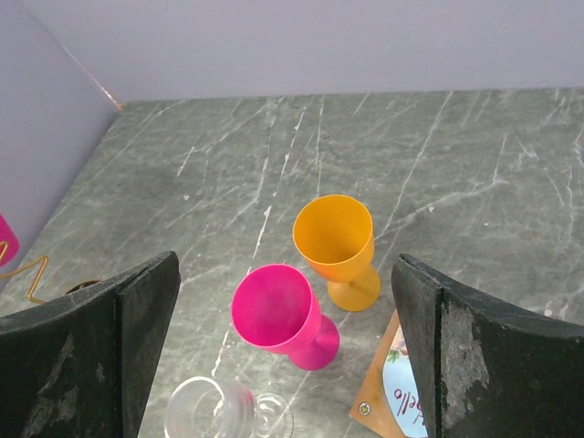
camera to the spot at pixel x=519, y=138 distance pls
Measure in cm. 55.5 cm.
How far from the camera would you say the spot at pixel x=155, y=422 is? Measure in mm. 482 mm.
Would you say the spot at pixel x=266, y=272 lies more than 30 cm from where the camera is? Yes.
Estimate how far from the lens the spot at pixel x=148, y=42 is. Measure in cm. 73.0 cm.
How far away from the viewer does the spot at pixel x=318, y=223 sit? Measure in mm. 412 mm.
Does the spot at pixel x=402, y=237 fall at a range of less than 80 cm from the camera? Yes.
